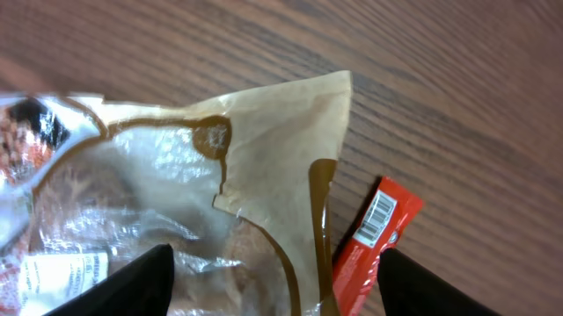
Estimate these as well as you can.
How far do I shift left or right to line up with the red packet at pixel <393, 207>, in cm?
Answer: 6.8 centimetres right.
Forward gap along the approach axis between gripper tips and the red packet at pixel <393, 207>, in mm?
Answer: 70 millimetres.
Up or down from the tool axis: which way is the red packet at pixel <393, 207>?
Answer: Down.
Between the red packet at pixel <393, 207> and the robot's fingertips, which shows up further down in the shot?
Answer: The robot's fingertips.
